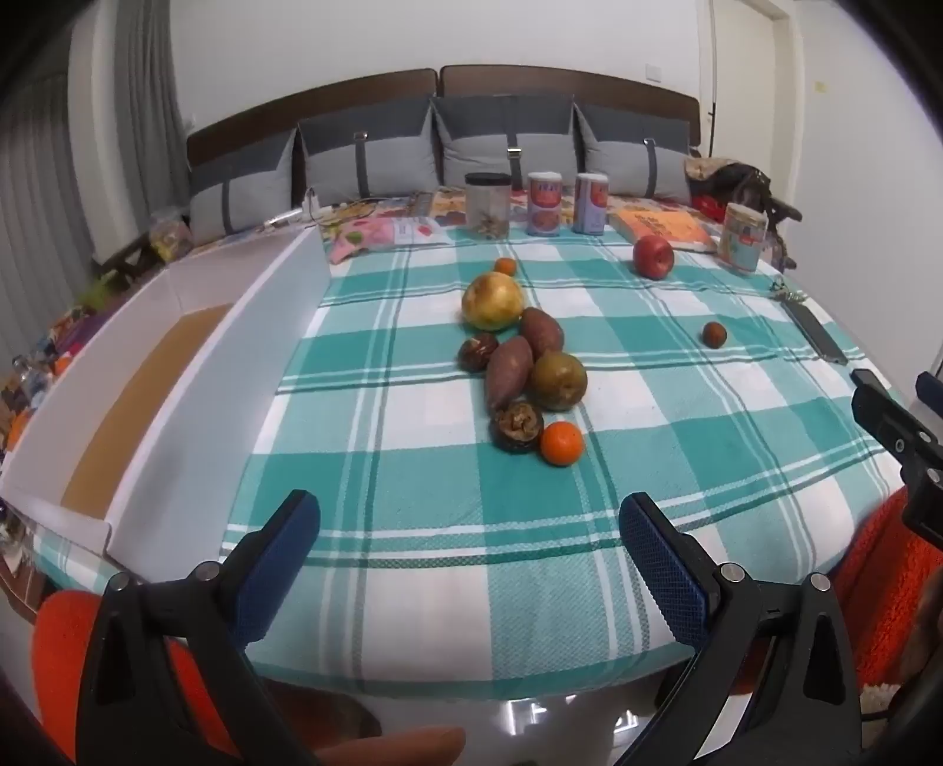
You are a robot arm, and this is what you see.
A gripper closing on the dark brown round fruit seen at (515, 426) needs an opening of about 1.5 inches.
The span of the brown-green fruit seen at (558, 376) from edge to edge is 1.9 inches.
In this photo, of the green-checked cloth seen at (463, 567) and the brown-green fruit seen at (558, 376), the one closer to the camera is the green-checked cloth.
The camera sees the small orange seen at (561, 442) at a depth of 10.0 inches.
